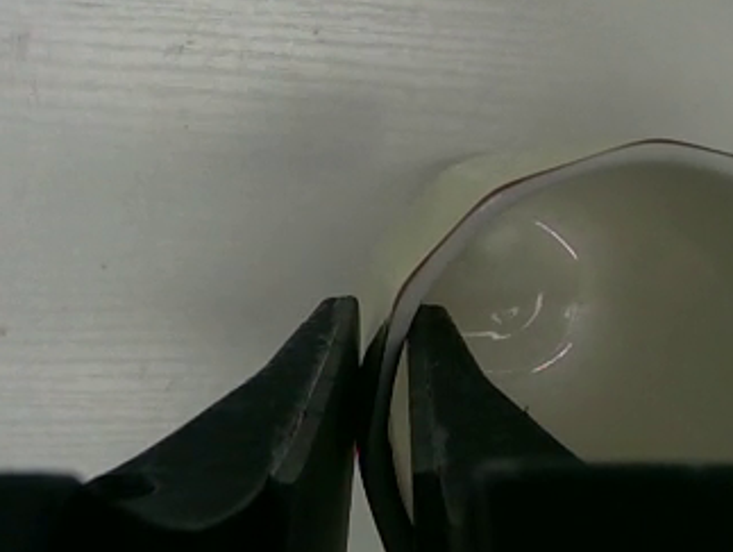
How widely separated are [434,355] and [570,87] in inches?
5.33

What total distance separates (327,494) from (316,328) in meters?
0.03

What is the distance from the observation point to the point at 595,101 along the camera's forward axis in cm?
22.9

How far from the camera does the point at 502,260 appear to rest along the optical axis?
8.89 inches

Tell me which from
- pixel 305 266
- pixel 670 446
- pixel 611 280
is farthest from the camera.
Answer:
pixel 305 266

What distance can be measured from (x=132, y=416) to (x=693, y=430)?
0.463 ft

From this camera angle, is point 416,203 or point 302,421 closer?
point 302,421

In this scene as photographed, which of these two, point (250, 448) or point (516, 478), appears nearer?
point (516, 478)

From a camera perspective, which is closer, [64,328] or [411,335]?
[411,335]

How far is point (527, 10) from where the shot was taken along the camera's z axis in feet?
0.73

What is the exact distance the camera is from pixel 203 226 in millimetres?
230

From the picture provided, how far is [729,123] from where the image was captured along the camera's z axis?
0.23 metres

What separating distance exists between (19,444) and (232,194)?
0.09 m

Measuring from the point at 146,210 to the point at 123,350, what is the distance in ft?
0.12

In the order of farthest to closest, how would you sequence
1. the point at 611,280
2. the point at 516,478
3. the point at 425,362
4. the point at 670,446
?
the point at 611,280
the point at 670,446
the point at 425,362
the point at 516,478

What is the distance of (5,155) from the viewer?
225 millimetres

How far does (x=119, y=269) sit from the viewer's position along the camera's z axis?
0.23 meters

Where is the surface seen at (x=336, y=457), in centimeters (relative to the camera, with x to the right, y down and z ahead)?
(-0.4, 2.3, 11.3)

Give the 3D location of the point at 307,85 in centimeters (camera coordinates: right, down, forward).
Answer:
(-1.5, -4.9, 22.5)

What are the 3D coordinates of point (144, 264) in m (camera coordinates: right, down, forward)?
(-0.057, -0.003, 0.232)

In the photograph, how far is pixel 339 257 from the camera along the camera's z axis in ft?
0.77

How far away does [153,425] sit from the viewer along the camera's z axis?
0.787 ft

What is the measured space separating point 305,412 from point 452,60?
14.9 centimetres
